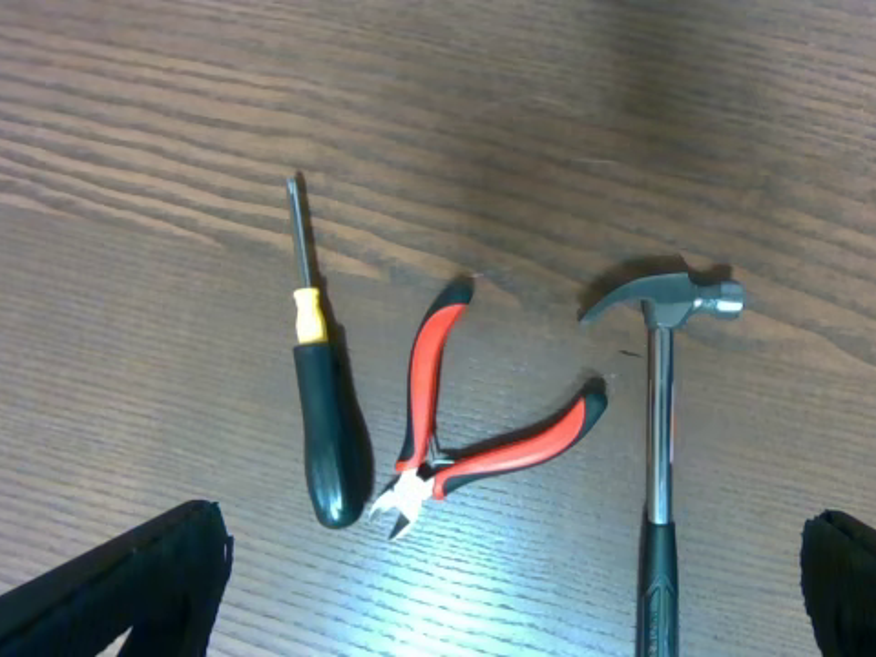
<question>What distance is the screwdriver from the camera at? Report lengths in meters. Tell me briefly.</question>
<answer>The screwdriver is at a depth of 0.240 metres.</answer>
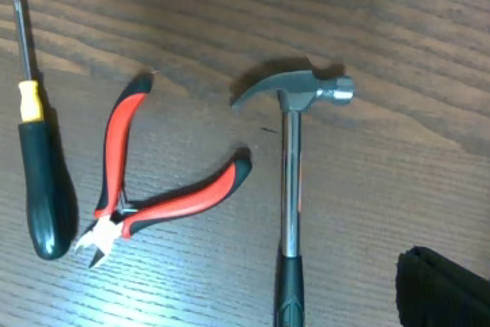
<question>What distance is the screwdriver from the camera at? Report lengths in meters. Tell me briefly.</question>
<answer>The screwdriver is at a depth of 0.237 metres.</answer>
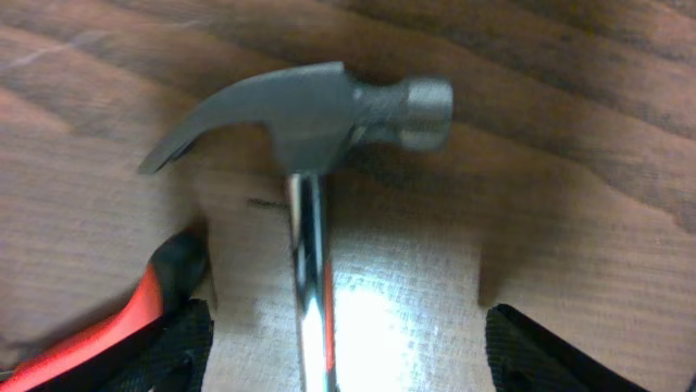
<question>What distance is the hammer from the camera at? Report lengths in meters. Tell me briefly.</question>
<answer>The hammer is at a depth of 0.073 metres.</answer>
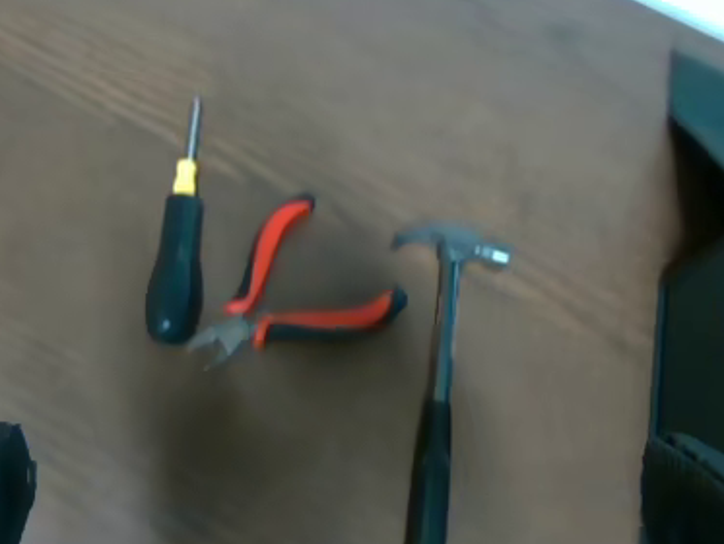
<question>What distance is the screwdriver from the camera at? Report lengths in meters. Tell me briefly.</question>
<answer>The screwdriver is at a depth of 0.286 metres.</answer>
